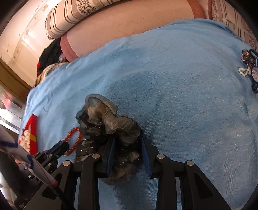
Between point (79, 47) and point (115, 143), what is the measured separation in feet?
1.617

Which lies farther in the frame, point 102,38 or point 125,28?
point 102,38

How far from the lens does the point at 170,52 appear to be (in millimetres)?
174

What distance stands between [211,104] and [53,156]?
0.250m

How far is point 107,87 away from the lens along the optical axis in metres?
0.189

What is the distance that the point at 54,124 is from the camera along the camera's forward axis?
0.216m

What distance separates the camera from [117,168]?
0.097m

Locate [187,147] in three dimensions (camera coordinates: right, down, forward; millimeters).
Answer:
(72, 42, 98)

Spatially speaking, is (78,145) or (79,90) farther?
(79,90)

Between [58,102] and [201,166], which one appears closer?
[201,166]

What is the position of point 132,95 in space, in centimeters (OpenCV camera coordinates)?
(0.8, -2.6, 15.8)

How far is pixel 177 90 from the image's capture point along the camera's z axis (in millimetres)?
134

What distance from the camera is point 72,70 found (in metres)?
0.326

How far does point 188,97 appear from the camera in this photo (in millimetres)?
123

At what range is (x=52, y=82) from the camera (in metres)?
0.382
